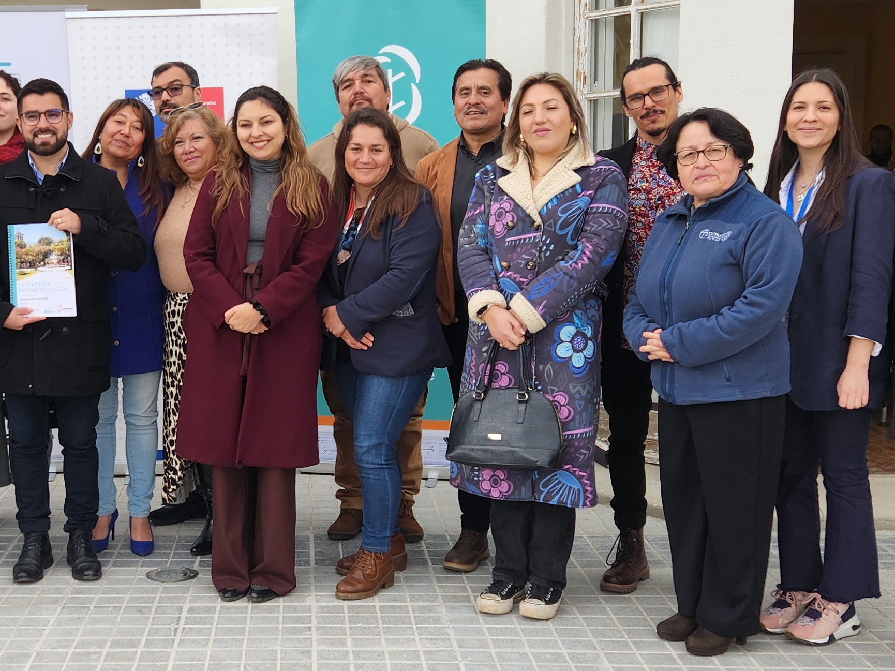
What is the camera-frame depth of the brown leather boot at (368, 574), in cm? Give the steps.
Opposite edges: (337, 583), (393, 583)
Physical size across the view ≈ 18.1 cm
Size in pixels = 393 − 337 = 56 px
Focal length ≈ 1370 px
Depth = focal length × physical size / size in pixels = 1370 × 18.1 / 56 = 442.8 cm
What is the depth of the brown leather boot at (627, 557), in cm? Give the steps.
Opposite edges: (640, 529), (619, 594)
Physical size across the view ≈ 21.8 cm
Size in pixels = √((640 − 619)² + (594 − 529)²) = 68 px
Depth = focal length × physical size / size in pixels = 1370 × 21.8 / 68 = 439.2 cm
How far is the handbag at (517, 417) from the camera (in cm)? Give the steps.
Opposite edges: (523, 349), (523, 468)
Physical size across the view ≈ 35.0 cm
Size in pixels = 468 − 349 = 119 px
Depth = focal length × physical size / size in pixels = 1370 × 35.0 / 119 = 402.9 cm
